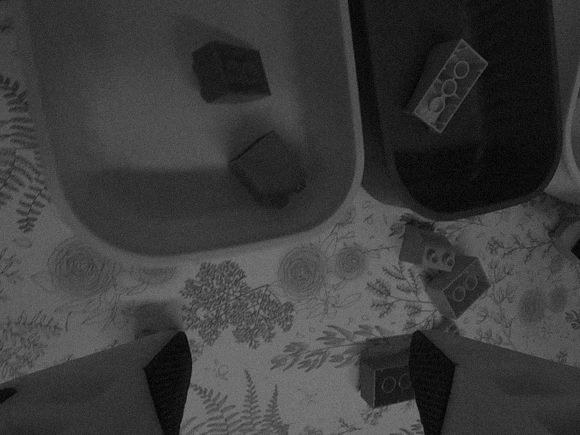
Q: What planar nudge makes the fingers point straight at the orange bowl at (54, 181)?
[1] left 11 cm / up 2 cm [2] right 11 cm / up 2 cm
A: 1
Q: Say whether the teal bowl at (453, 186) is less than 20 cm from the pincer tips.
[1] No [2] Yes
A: 1
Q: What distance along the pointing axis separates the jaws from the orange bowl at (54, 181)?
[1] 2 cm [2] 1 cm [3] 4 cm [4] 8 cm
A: 4
